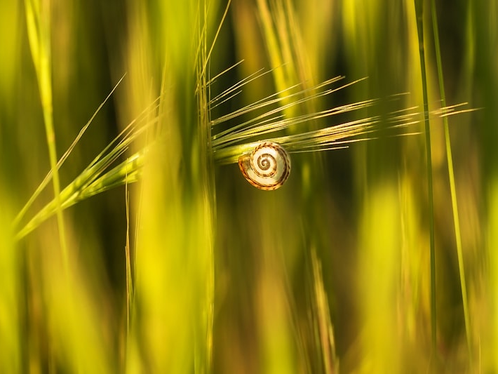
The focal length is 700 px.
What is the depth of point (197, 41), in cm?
19.2
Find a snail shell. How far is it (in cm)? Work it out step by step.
Pixel: (266, 165)
Edge pixels: (241, 171), (290, 161)
Span in pixels = √((290 − 241)² + (171 − 161)²) = 50 px
Physical span ≈ 1.4 cm
Depth = focal length × physical span ÷ span in pixels = 700 × 1.4 ÷ 50 = 19.6 cm
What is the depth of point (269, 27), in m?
0.211
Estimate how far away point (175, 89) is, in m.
0.194
